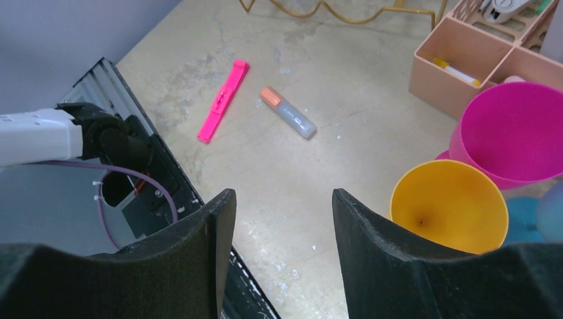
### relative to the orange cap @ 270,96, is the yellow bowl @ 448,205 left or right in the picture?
Right

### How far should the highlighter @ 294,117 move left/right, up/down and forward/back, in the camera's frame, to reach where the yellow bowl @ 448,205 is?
Right by 14.8 centimeters, down by 11.3 centimeters, back by 16.8 centimeters

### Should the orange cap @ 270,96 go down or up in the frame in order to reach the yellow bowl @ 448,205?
Down

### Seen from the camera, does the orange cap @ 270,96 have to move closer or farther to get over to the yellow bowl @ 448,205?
Closer

